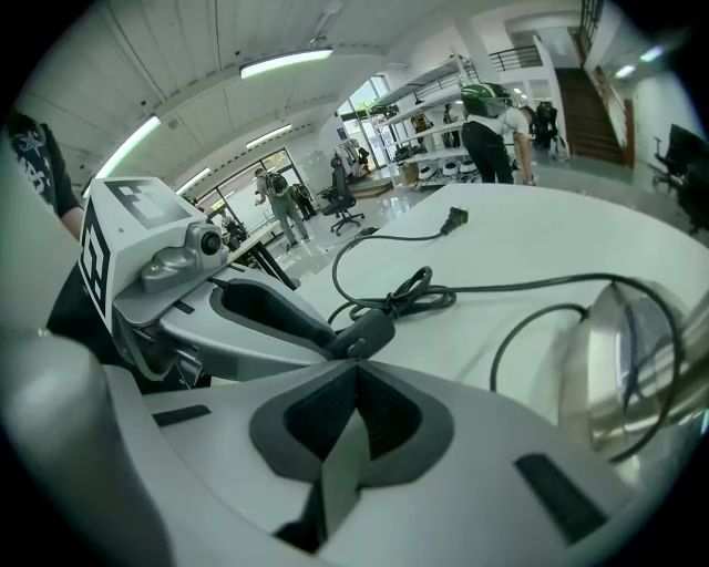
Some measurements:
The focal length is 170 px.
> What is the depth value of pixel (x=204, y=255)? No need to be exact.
10 centimetres.
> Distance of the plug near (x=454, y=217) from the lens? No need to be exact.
21 centimetres.
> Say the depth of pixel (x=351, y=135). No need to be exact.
388 centimetres.
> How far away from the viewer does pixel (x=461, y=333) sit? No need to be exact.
11 centimetres.
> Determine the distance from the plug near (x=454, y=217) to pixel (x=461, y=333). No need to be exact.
17 centimetres.
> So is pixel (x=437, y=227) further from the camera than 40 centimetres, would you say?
No.
